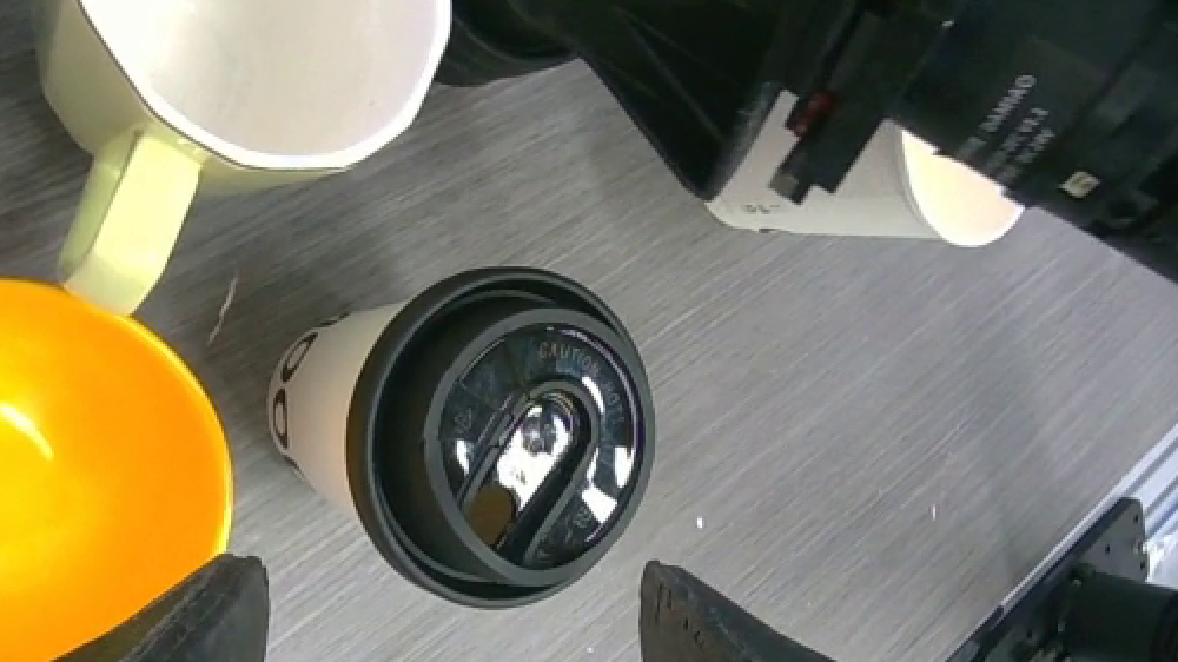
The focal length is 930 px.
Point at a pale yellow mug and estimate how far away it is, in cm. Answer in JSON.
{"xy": [241, 41], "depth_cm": 28.0}
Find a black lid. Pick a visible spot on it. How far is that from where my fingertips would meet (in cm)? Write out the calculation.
Where the fingertips would meet: at (450, 573), depth ≈ 14.9 cm
Black lid: at (503, 401), depth ≈ 22.3 cm
Forward = object depth - fingertip depth = 22.3 - 14.9 = 7.4 cm
Right of the fingertips ≈ 1.1 cm
Down from the fingertips ≈ -3.2 cm
Distance = √(forward² + right² + down²) = √(7.4² + 1.1² + (-3.2)²) = 8.1 cm
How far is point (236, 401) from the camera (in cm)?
31.3
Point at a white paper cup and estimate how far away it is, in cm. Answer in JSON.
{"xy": [901, 194], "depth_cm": 32.0}
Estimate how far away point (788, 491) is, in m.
0.463
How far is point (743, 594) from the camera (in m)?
0.456
